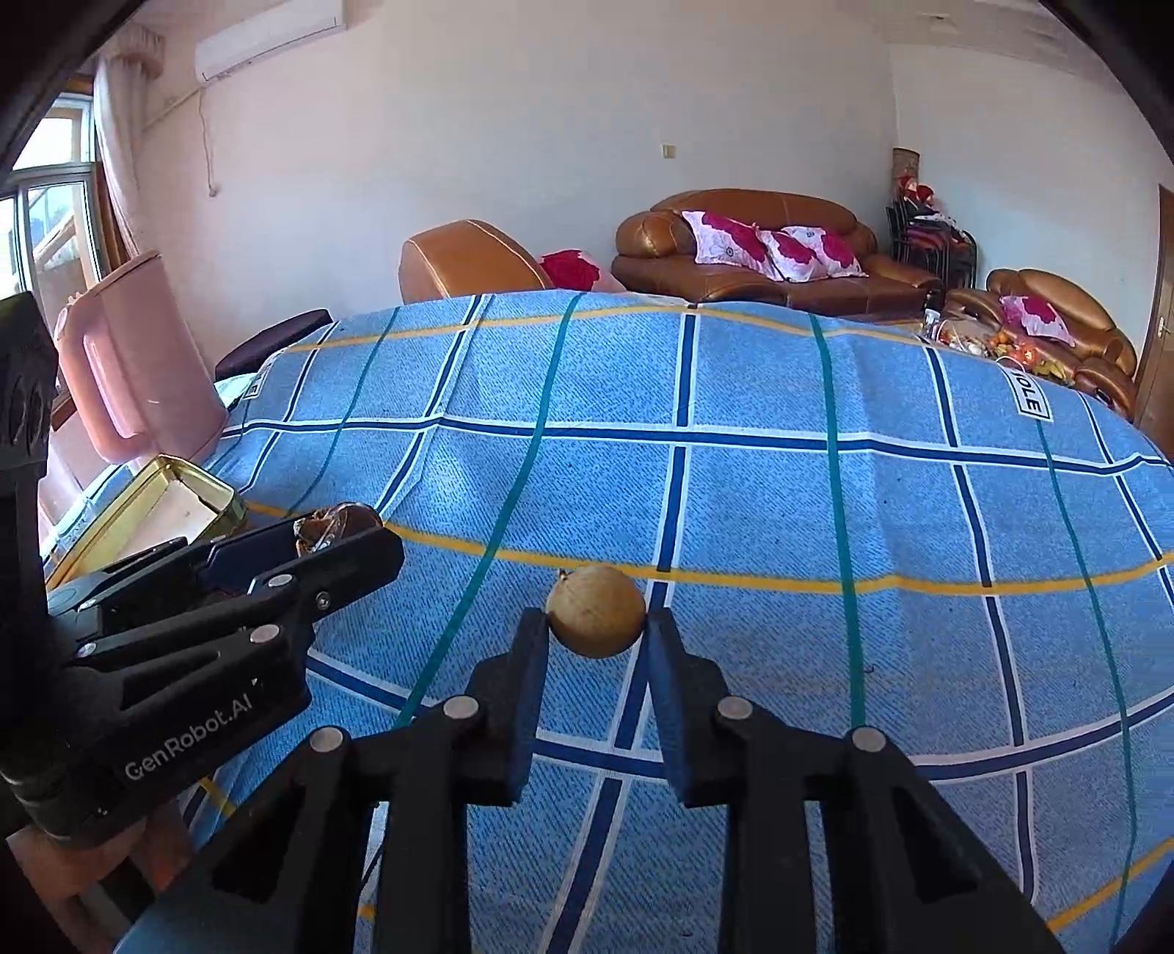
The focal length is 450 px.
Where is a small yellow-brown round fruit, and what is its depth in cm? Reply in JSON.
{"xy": [593, 604], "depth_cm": 11.4}
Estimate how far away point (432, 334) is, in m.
0.297
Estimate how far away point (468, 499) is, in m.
0.220
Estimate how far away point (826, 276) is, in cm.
202.8
